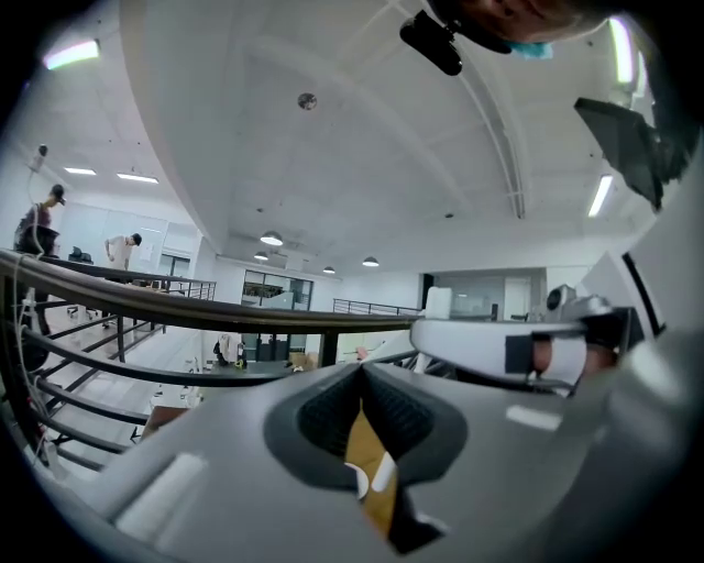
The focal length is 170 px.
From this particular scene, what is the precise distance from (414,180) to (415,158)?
0.563m

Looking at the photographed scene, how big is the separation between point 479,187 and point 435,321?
4.091m

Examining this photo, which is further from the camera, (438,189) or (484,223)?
(484,223)

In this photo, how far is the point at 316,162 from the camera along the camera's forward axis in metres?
2.608

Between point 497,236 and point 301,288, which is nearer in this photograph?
point 497,236

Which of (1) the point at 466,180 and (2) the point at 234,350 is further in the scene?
(2) the point at 234,350

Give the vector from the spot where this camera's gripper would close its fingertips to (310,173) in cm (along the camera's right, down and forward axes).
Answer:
(-87.8, -218.2, 277.0)

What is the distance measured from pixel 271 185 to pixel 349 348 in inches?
223.22

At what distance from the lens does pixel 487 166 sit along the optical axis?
6.919 ft

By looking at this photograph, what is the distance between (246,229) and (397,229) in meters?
4.980

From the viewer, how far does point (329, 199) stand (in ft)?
12.174

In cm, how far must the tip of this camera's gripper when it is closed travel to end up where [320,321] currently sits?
46.6

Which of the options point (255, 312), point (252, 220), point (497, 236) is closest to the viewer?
point (255, 312)

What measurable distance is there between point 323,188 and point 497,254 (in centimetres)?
453.1

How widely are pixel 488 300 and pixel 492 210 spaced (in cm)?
302.5

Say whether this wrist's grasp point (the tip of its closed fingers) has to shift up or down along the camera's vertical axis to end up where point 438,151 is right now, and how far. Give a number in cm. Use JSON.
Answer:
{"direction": "up", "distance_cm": 216.4}

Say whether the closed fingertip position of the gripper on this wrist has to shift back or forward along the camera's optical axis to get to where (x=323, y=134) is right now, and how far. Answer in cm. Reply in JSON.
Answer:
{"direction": "forward", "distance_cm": 193.3}

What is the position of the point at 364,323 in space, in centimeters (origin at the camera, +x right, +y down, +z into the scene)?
(4.0, 17.7, 66.8)

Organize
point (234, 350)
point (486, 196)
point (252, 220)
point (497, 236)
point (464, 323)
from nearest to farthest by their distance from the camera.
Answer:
point (464, 323) < point (486, 196) < point (497, 236) < point (252, 220) < point (234, 350)

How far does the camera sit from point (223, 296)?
16.907 ft

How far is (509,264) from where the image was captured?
3234 mm

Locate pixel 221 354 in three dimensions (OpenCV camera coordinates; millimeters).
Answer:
(-4950, 2749, 4891)

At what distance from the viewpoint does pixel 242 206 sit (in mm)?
3767

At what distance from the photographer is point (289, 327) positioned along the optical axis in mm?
487

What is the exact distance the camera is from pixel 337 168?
2775mm

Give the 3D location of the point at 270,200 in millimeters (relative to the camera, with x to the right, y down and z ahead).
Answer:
(-2125, -2015, 3658)

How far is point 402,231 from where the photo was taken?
4.956m
